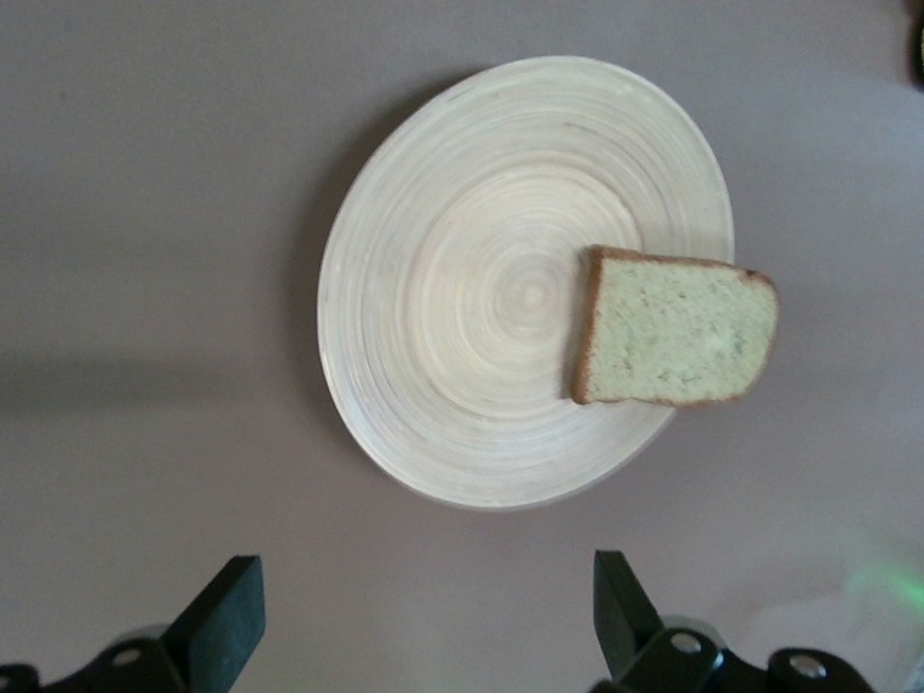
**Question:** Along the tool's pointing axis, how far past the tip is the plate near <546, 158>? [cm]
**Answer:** Approx. 20.5 cm

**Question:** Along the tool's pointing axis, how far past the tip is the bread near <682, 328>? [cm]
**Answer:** Approx. 24.4 cm

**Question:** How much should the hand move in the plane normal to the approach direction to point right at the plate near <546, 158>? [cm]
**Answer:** Right 6.0 cm, up 16.8 cm

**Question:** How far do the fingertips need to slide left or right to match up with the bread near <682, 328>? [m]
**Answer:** Right 0.165 m

